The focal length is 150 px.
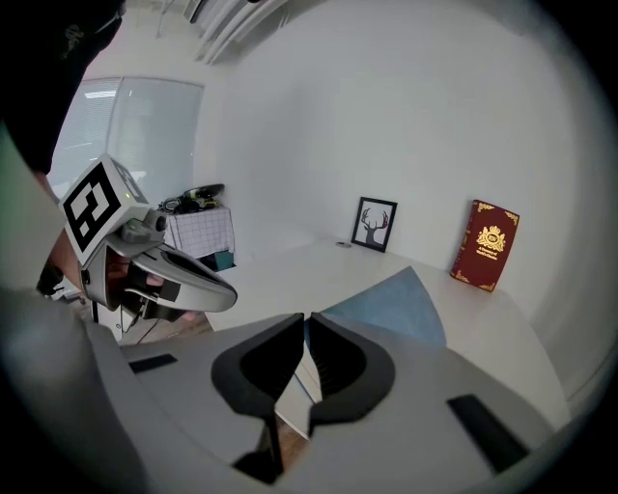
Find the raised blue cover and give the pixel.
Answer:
(397,304)

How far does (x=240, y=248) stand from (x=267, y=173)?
2.494 ft

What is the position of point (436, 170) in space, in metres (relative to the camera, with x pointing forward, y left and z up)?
(0.375, -0.433, 0.250)

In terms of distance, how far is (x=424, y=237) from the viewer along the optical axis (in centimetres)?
45.1

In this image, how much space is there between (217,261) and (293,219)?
1128mm

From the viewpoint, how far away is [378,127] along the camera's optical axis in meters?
0.46

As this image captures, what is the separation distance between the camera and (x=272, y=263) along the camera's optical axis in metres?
0.39

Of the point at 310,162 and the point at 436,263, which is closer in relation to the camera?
the point at 436,263

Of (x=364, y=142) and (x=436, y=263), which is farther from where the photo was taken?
(x=364, y=142)

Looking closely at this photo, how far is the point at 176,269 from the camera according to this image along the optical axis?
0.10 meters

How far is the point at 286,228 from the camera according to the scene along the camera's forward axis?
87.4 centimetres

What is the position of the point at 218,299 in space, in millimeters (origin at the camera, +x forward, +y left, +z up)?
(120, 87, -53)

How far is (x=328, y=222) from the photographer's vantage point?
2.257 ft

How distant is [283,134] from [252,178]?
407mm

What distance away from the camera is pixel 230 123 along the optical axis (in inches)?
43.96

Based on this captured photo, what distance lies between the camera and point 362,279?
34.8 centimetres

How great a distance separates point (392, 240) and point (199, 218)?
1.50 metres

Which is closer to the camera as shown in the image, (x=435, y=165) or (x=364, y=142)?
(x=435, y=165)
